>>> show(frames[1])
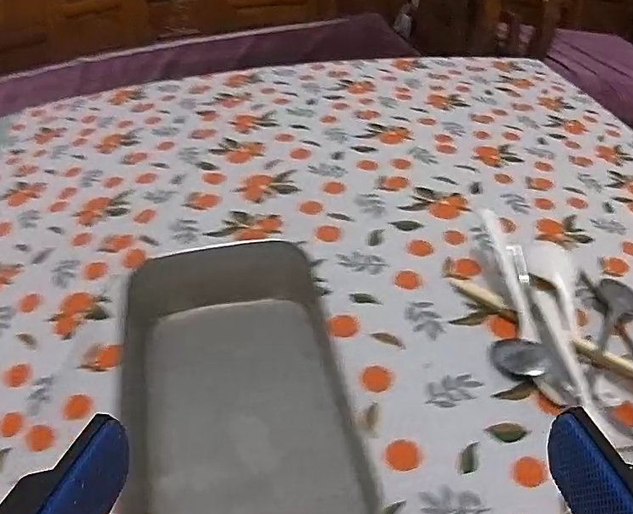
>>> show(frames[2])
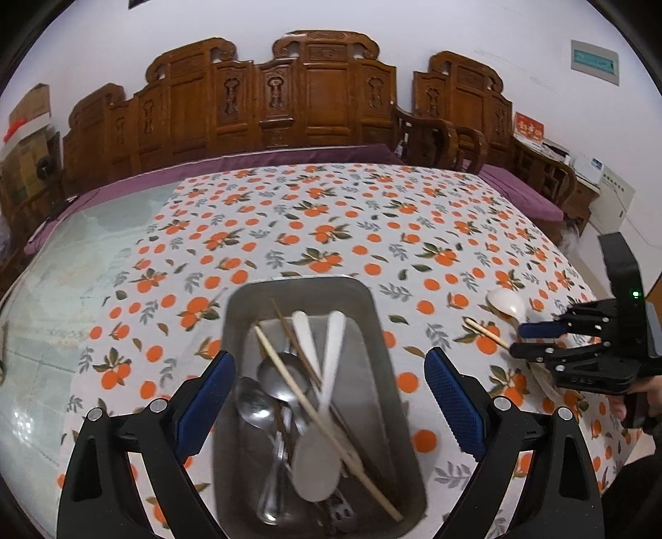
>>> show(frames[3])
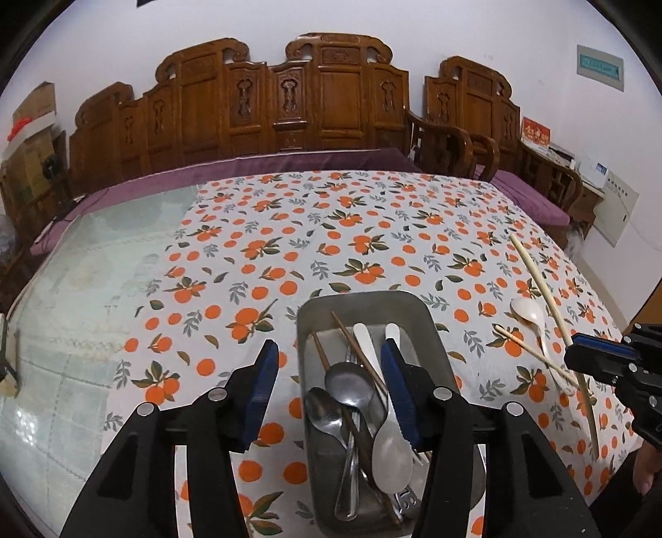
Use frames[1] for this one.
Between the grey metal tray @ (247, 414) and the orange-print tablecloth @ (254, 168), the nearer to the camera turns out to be the grey metal tray.
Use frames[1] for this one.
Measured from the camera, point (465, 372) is 33 centimetres away.
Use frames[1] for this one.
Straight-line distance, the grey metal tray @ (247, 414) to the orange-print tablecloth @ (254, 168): 28 centimetres.
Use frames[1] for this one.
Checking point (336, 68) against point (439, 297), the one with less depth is point (439, 297).
